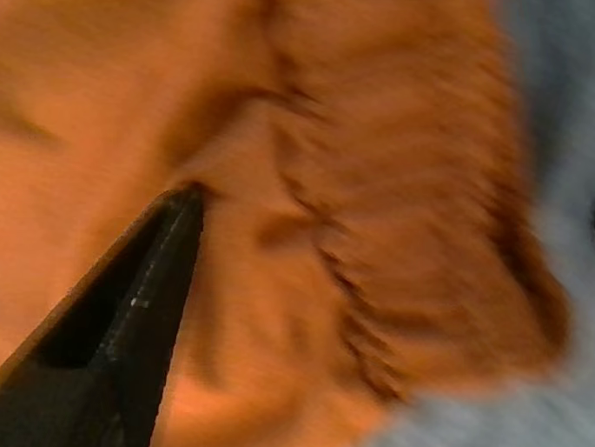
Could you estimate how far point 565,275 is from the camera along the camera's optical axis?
0.118 m

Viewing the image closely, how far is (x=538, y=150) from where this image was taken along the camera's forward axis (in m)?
0.112

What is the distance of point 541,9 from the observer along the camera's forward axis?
0.334 ft

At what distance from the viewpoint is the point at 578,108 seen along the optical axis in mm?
104

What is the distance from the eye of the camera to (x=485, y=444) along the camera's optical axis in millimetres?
151

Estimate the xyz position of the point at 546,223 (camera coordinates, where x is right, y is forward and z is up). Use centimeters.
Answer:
(5.4, 11.6, 0.0)

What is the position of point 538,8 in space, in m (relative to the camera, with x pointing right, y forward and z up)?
(0.046, 0.102, 0.041)

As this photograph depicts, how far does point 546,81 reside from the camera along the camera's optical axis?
0.348 ft

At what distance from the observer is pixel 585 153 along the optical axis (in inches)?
4.19

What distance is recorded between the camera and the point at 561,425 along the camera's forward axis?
0.443 feet

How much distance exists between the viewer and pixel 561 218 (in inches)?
4.49
